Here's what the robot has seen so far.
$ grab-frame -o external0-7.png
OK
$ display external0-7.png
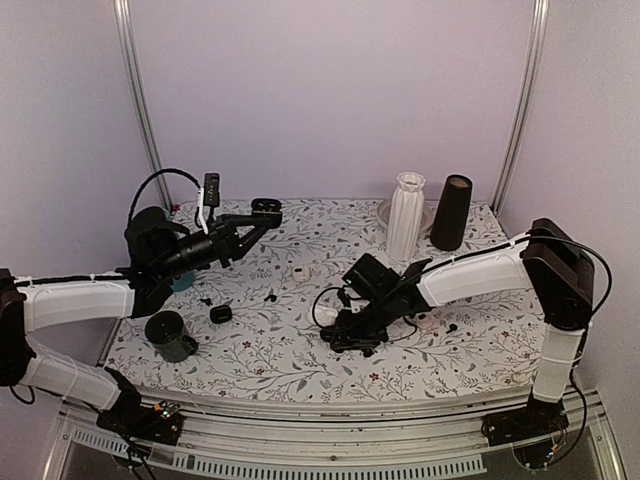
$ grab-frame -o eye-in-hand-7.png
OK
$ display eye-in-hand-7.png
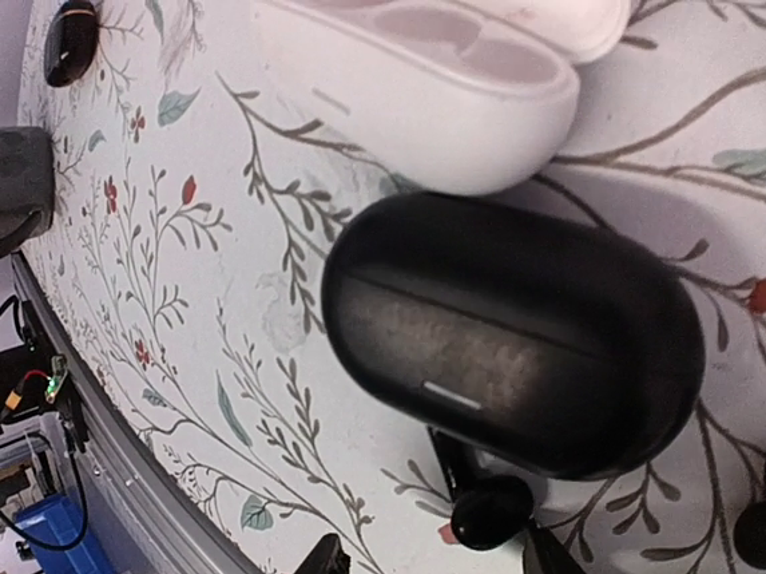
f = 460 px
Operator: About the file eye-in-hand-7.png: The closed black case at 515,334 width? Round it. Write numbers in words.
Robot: Four centimetres.
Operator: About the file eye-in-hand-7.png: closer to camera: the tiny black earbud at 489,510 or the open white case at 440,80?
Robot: The open white case.
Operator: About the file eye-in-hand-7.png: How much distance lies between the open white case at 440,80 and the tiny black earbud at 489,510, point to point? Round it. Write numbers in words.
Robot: Eight centimetres.
